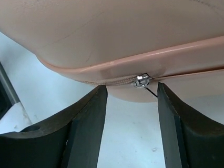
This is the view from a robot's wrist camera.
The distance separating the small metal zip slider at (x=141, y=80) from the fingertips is 0.9 cm.
